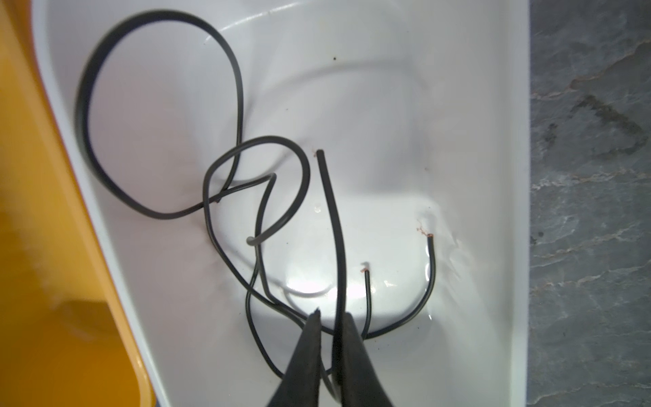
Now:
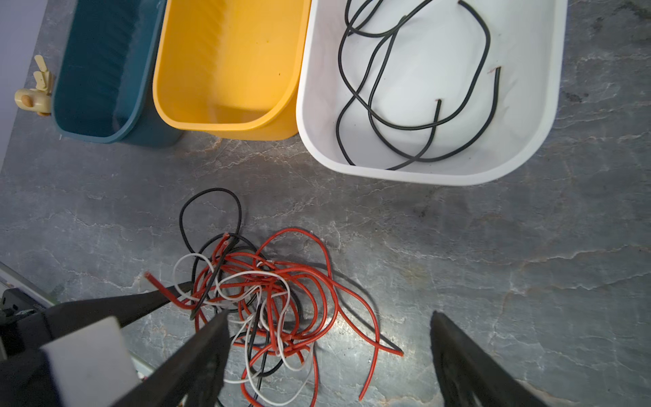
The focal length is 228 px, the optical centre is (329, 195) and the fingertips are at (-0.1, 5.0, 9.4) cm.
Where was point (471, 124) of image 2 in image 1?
[411, 287]
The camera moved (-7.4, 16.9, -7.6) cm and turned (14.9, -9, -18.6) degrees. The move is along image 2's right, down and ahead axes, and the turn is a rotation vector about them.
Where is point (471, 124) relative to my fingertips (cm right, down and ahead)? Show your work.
In image 1: (411, 287)
Lens distortion: small
Corrected for the turn = (411, 287) rotated by (-14.9, 9, 18.6) degrees = (419, 411)
Shift in y = 411 - 124 = 287 px
Pixels from centre = 411 - 195 = 216 px
Depth = (focal length · move down - pixels from centre · move ahead) / shift = (228 · 16.9 - 216 · (-7.6)) / 287 = (3853.2 - (-1641.6)) / 287 = 5494.8 / 287 = 19.1 cm
Right of the camera ≈ 11.9 cm
Down from the camera ≈ -5.6 cm
From the fingertips = (right, down, depth) - fingertips = (11.9, -5.6, 19.1) - (-0.1, 5.0, 9.4) = (12.0, -10.6, 9.7) cm
Between the fingers? no
